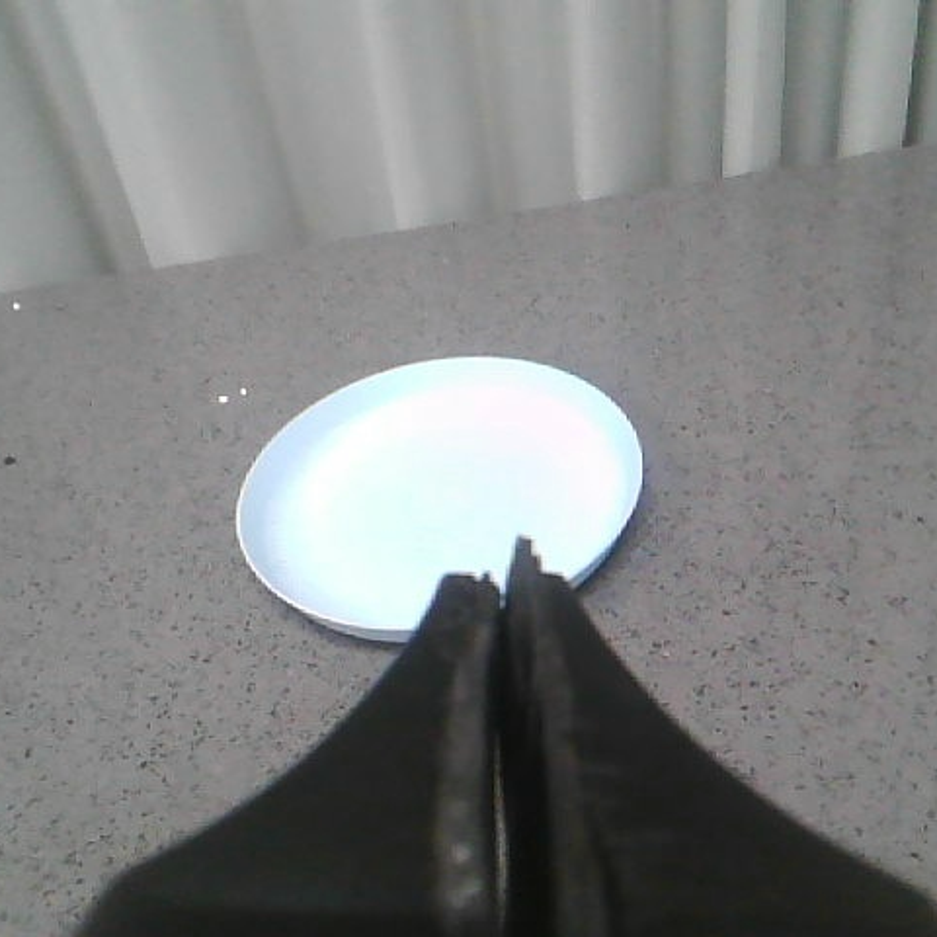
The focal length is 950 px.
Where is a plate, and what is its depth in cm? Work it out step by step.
Pixel: (408, 479)
Opposite edges: (245, 553), (633, 428)
Span in the image = √((633 − 245)² + (553 − 428)²) = 408 px
Physical span ≈ 18.2 cm
Depth = focal length × physical span ÷ span in the image = 950 × 18.2 ÷ 408 = 42.4 cm
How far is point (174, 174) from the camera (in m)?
0.642
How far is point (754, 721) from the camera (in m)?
0.338
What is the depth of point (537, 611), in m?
0.106
